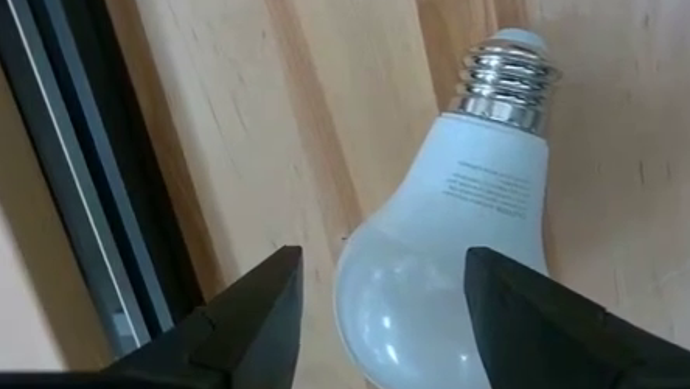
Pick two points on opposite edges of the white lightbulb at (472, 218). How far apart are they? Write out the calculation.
True size ≈ 3.9 cm
Opposite edges: (399, 188), (545, 249)
Size in pixels = sqrt((545 - 399)^2 + (249 - 188)^2) = 158 px
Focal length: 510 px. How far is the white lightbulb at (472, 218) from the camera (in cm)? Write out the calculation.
Depth = focal length * true size / size in pixels = 510 * 3.9 / 158 = 12.6 cm
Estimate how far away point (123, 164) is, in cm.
17.2
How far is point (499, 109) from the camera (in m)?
0.12
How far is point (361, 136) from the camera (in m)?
0.16
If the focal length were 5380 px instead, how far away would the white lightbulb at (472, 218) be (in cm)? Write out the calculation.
Depth = focal length * true size / size in pixels = 5380 * 3.9 / 158 = 132.8 cm
